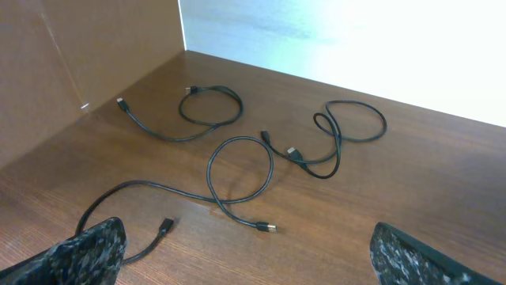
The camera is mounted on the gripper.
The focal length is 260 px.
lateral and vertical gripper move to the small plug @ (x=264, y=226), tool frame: right 0.017m and down 0.220m
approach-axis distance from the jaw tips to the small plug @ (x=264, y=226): 0.230m
